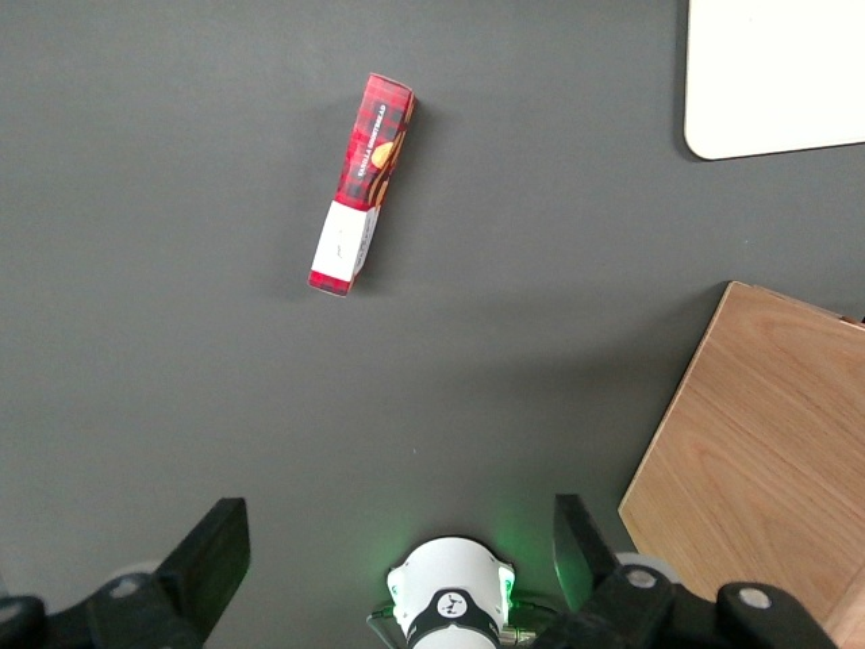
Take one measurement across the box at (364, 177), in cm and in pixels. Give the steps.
True span ≈ 21.5 cm
Edge pixels: (328, 293), (394, 81)
Span in the image = √((394 − 328)² + (293 − 81)²) = 222 px
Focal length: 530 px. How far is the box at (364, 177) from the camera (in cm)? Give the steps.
Depth = focal length × true span / span in the image = 530 × 21.5 / 222 = 51.3 cm
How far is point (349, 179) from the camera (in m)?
0.498
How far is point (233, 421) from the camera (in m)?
0.696
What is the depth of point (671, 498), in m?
0.625
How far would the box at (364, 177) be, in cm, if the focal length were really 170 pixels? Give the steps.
Depth = focal length × true span / span in the image = 170 × 21.5 / 222 = 16.5 cm
